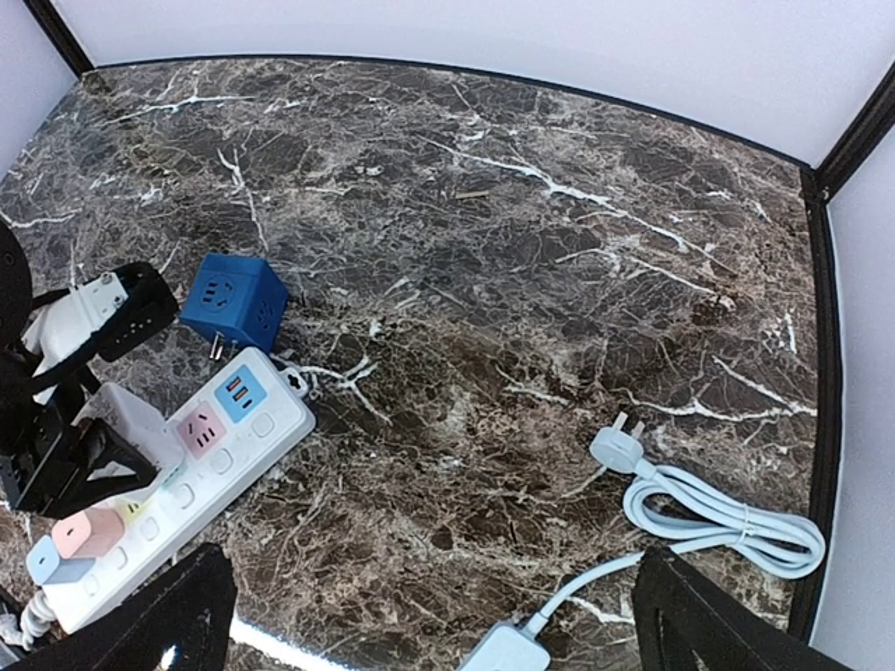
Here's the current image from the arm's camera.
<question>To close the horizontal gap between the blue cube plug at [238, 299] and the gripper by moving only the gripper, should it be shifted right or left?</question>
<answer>Left.</answer>
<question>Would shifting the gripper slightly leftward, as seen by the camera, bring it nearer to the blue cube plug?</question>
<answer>Yes.</answer>
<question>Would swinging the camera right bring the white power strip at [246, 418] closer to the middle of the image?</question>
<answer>No.</answer>
